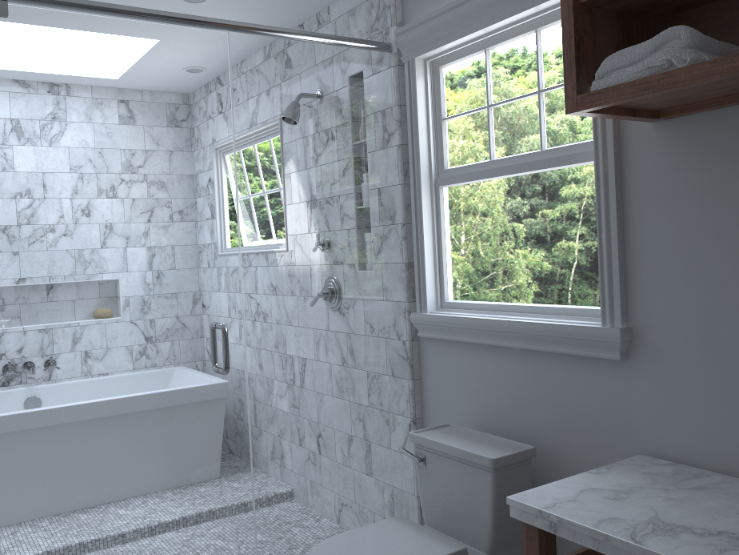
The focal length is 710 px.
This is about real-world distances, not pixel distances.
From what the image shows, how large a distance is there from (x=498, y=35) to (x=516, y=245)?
12.1 meters

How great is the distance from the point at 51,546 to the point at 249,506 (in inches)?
53.5

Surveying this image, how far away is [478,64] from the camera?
15292mm

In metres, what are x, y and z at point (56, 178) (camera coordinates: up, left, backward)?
(0.90, 2.86, -6.44)

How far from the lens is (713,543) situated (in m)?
1.46

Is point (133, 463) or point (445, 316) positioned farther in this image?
point (133, 463)

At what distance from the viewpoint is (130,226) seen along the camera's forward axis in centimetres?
657

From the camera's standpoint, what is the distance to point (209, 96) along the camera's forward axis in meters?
7.31

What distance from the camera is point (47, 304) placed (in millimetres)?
6024

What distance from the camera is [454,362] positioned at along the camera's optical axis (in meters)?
2.77

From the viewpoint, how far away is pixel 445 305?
2.85 m

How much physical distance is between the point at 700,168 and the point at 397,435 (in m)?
3.89

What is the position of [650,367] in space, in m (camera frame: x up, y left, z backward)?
(-0.26, -0.80, -2.04)

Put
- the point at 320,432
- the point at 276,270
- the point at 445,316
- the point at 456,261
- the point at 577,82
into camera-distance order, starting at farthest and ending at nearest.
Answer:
the point at 456,261, the point at 276,270, the point at 320,432, the point at 445,316, the point at 577,82

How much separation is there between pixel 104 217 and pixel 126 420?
7.07 ft

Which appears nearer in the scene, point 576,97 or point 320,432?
point 576,97

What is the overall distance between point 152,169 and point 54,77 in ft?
4.09

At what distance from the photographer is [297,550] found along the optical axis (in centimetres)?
488

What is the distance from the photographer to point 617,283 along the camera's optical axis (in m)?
2.09

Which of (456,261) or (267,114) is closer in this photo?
(267,114)

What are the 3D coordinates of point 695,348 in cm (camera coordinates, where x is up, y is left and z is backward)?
(-19, -88, -192)

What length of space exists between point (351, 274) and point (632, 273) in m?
3.92

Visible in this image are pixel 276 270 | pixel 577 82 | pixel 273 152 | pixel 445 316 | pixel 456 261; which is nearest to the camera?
pixel 577 82
